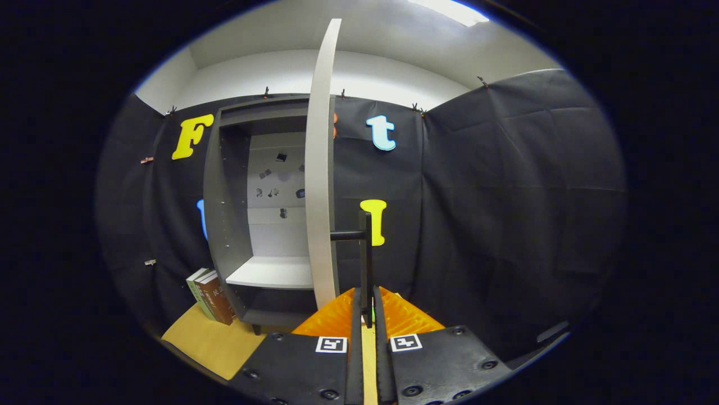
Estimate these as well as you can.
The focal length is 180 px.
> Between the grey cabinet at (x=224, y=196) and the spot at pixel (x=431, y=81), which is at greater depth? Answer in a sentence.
The spot at pixel (x=431, y=81) is more distant.
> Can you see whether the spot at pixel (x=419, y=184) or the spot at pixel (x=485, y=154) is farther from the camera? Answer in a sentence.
The spot at pixel (x=419, y=184) is the farther one.
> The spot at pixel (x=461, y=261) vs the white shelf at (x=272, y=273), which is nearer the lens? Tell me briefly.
The white shelf at (x=272, y=273), by the look of it.
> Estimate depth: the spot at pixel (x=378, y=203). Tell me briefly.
43.3 in, roughly.
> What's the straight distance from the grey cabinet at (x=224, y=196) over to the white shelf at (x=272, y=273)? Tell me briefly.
14.0 in
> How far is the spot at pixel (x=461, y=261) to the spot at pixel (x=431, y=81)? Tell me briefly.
Looks like 70.0 in.
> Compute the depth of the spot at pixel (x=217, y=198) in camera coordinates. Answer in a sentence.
I'd estimate 18.3 in.
